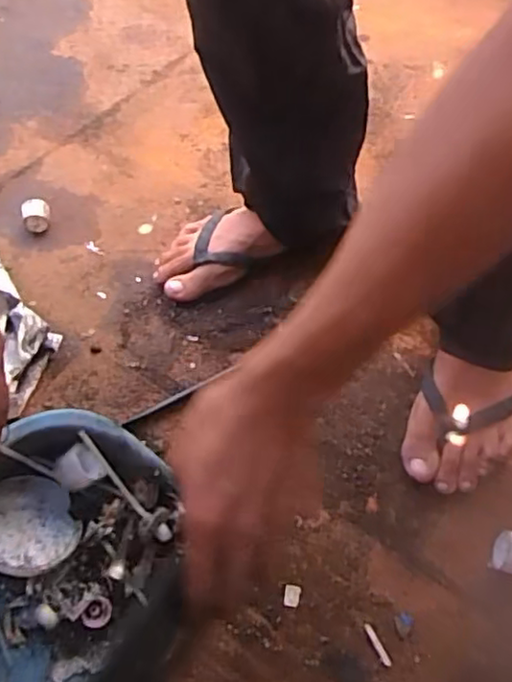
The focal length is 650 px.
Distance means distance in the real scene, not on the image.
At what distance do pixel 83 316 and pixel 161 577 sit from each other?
319mm

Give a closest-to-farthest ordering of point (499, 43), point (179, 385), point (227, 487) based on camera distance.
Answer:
point (499, 43), point (227, 487), point (179, 385)

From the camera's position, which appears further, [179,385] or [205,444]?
[179,385]

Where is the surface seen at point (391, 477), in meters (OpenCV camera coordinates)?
(0.128, 0.129, 0.628)

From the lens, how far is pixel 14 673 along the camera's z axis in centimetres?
48.3

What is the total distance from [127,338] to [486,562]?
0.41 metres

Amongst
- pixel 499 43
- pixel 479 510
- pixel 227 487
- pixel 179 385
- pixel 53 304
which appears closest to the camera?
pixel 499 43

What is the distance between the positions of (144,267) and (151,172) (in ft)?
0.57

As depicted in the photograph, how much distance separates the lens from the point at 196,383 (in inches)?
26.48

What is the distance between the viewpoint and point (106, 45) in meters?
1.06

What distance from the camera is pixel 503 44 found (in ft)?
0.89

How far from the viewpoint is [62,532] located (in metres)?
0.52

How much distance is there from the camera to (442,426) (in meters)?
0.62

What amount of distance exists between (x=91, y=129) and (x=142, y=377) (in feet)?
1.47

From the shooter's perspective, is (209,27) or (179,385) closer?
(209,27)

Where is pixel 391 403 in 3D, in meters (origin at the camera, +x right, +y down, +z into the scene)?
(0.137, 0.063, 0.670)

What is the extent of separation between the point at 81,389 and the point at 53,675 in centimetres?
26.8

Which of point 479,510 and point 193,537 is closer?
point 193,537

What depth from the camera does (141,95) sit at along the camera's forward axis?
0.99m

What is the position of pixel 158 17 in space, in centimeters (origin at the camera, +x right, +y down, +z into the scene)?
(-17.1, -56.9, 112.8)

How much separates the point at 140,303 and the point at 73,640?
1.208 feet

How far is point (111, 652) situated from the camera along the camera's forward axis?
500 mm

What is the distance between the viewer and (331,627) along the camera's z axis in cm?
53.7
